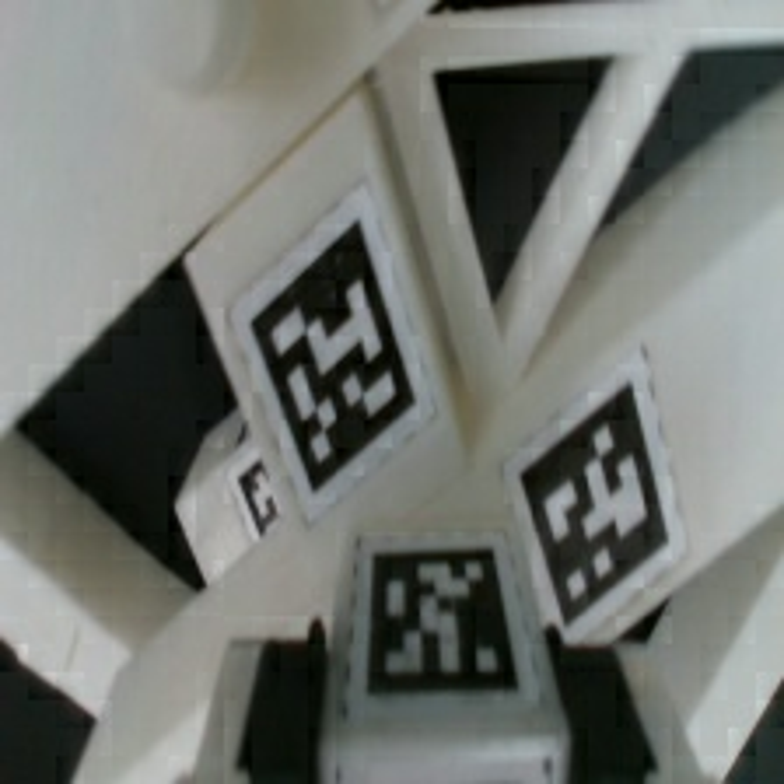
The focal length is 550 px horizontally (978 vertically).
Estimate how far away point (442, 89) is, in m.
0.176
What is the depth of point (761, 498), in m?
0.109
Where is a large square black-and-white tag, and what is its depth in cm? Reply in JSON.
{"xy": [327, 341], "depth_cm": 9.6}
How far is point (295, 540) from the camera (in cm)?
10.4
